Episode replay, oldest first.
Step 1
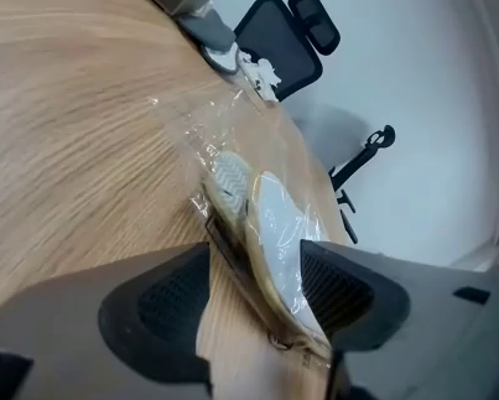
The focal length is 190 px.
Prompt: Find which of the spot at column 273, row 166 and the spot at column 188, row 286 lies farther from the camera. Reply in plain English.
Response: That's the spot at column 273, row 166.

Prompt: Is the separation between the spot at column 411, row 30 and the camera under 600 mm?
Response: No

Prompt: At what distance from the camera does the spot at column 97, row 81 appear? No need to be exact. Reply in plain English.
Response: That's 91 mm.

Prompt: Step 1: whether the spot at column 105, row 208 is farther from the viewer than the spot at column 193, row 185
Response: No

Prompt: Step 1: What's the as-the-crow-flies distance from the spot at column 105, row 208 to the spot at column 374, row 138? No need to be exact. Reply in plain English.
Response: The distance is about 1507 mm.

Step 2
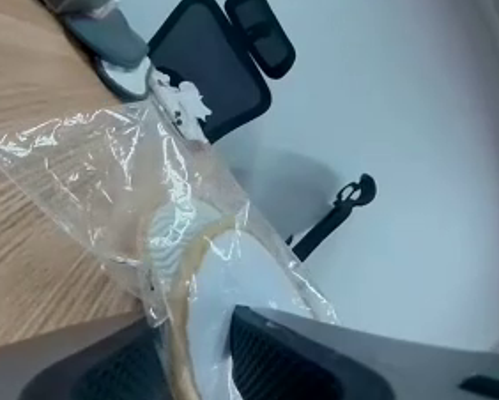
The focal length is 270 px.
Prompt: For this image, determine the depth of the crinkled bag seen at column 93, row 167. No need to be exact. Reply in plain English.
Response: The crinkled bag seen at column 93, row 167 sits about 167 mm away.

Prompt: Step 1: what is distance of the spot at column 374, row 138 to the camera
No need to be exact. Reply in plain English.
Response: The spot at column 374, row 138 sits about 1148 mm away.

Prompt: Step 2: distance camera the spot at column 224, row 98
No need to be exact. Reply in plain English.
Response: It's roughly 987 mm from the lens.

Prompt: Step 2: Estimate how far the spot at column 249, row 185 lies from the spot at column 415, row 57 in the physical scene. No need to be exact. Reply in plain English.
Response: About 1253 mm, straight-line.

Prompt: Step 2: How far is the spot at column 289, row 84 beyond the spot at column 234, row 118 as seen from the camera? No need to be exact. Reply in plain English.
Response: Just about 341 mm.

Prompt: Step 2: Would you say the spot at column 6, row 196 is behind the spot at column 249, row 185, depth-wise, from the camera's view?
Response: No

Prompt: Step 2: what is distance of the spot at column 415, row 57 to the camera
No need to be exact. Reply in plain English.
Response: I'd say 1375 mm.

